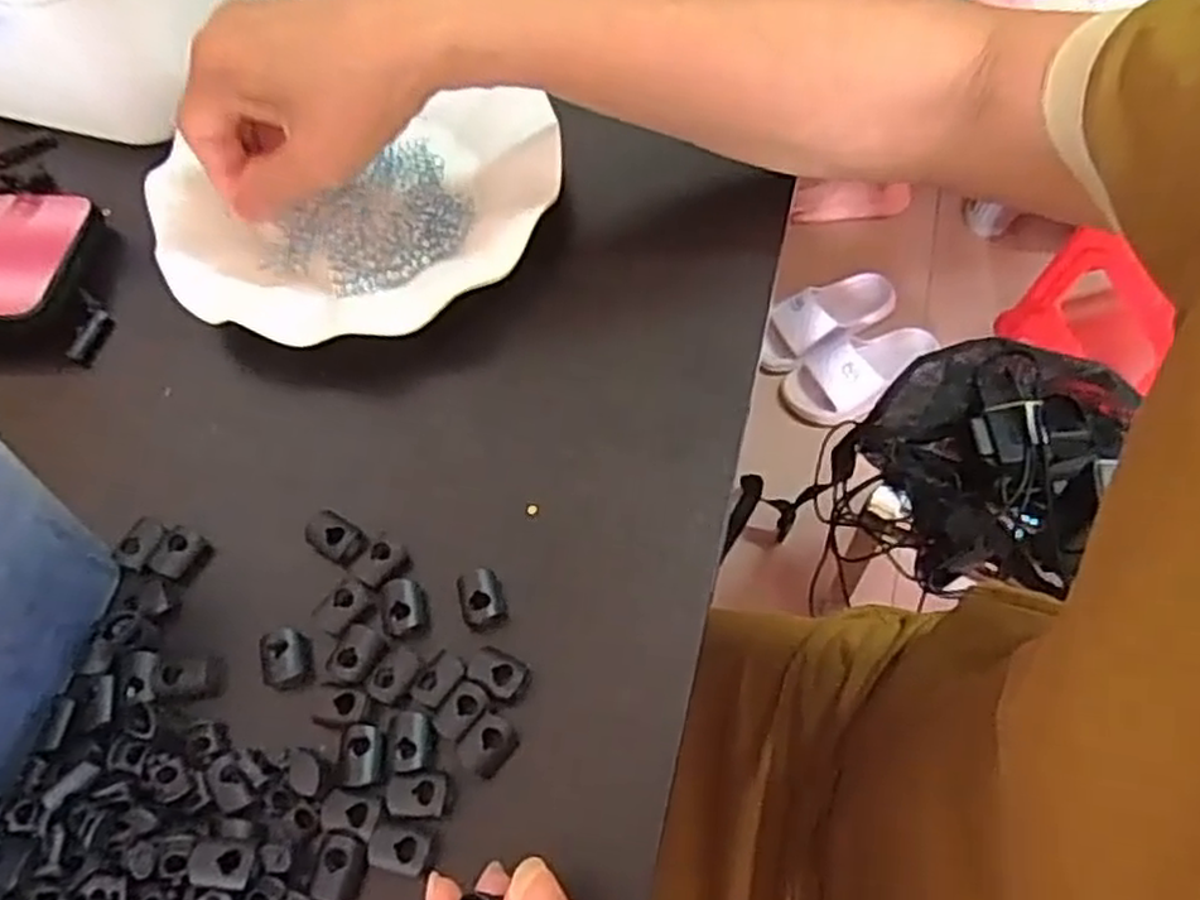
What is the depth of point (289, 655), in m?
0.320
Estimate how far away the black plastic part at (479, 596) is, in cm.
33.1
